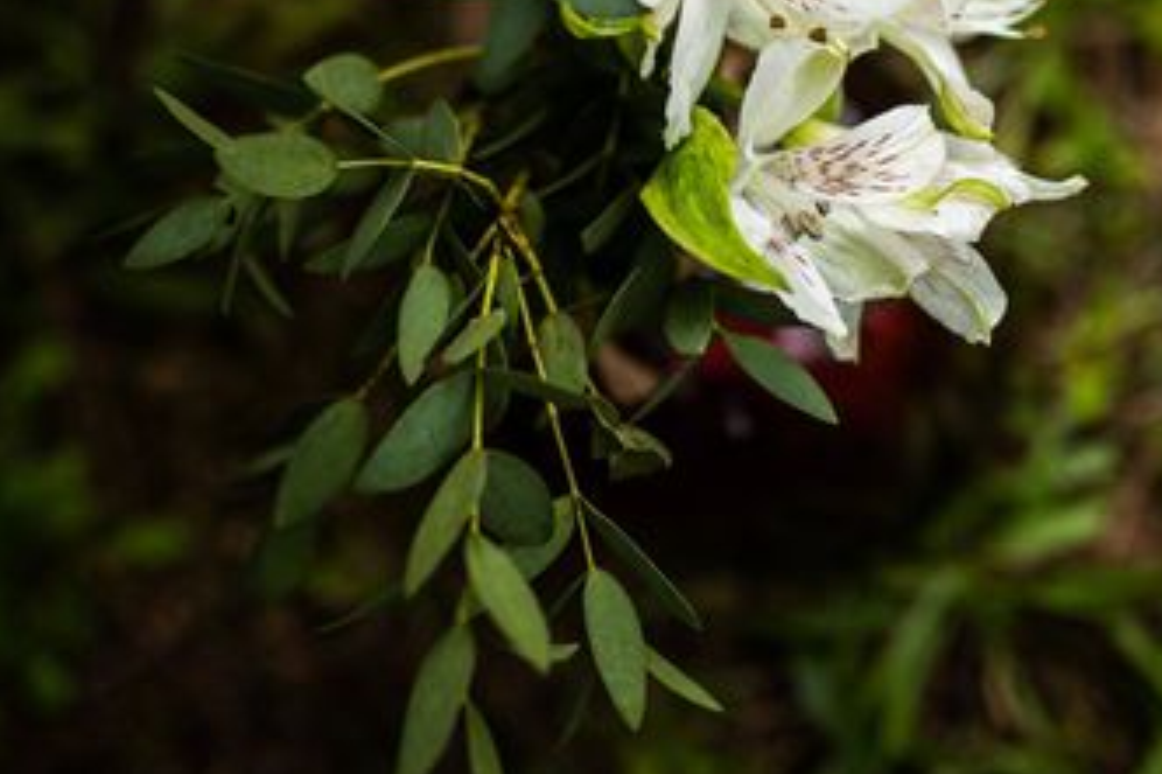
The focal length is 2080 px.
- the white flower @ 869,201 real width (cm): 6.3
